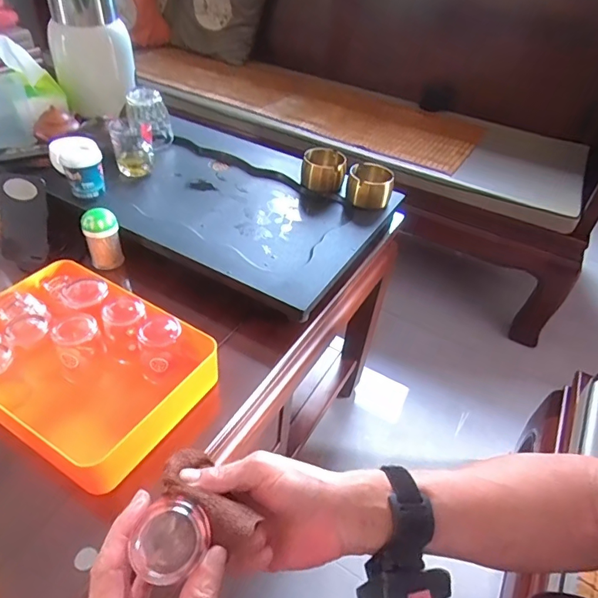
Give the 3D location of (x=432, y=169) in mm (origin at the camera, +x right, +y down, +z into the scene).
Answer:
(371, -359, 1280)

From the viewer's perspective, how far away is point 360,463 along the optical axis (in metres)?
1.030

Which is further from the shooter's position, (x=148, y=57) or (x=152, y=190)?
(x=148, y=57)

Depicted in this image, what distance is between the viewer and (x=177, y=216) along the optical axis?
73.4 centimetres

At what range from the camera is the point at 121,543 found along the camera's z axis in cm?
29.3

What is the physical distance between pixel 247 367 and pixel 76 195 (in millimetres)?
399

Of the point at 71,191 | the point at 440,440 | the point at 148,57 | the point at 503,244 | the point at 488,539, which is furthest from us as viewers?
the point at 148,57

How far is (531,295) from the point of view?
4.245 ft

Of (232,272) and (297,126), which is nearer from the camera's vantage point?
(232,272)

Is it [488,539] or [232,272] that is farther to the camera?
[232,272]

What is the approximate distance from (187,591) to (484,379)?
125.7 centimetres

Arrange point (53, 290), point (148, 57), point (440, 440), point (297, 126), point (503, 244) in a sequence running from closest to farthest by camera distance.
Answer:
point (53, 290) → point (440, 440) → point (503, 244) → point (297, 126) → point (148, 57)

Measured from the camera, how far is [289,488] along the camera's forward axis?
1.103ft

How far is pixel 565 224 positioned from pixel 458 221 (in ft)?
0.857

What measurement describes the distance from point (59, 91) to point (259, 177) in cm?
45.9

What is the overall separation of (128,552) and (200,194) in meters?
0.616

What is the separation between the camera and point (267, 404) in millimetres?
662

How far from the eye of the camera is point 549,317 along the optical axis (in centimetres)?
131.3

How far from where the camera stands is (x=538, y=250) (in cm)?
121.3

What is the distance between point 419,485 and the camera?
1.199 ft

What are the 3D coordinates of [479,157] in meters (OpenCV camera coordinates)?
(0.525, -0.412, 1.346)

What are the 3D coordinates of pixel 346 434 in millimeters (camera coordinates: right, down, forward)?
(116, 334, 1133)

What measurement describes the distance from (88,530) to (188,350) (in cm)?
21.7
